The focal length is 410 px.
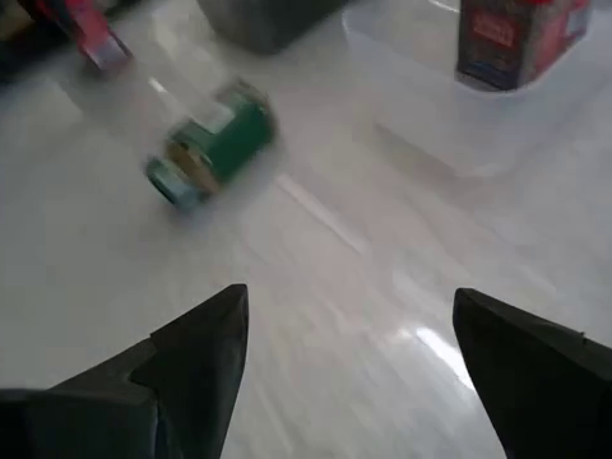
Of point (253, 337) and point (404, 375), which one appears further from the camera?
point (253, 337)

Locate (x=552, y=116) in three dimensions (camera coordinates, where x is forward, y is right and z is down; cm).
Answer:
(29.8, 18.1, -8.3)

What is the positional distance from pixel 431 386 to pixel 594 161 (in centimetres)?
18.7

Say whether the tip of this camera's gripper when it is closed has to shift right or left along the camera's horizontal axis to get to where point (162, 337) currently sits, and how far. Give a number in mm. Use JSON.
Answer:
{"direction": "left", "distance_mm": 38}

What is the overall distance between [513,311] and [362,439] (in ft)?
0.53

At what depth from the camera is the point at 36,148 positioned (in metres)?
0.45

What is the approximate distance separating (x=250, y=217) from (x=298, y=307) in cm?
8.8

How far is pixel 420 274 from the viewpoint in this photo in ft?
0.85

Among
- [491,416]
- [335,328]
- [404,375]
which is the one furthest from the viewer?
[335,328]

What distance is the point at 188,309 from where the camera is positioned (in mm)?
289

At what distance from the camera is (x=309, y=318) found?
0.860 ft

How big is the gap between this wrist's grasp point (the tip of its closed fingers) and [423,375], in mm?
143

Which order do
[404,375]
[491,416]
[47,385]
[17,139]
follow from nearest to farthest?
[491,416] < [404,375] < [47,385] < [17,139]

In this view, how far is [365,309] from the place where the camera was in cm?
25.6

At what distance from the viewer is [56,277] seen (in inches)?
13.27

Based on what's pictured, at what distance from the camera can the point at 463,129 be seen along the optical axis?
0.31 m

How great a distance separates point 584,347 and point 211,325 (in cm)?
6.7

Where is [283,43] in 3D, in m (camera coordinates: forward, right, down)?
(0.413, -0.022, -0.186)

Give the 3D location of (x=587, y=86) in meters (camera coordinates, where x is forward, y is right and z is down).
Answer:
(0.305, 0.212, -0.108)

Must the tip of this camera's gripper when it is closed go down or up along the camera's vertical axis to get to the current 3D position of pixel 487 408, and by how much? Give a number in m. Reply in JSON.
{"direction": "down", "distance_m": 0.020}

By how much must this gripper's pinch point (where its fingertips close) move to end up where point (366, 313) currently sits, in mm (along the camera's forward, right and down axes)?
(145, 25, 32)

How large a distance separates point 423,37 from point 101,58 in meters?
0.35

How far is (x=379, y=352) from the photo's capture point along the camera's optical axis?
23.9cm

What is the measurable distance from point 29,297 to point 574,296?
15.30 inches

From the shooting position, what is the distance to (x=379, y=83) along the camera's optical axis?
0.37 meters

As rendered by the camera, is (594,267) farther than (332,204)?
No

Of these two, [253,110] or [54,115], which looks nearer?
[253,110]
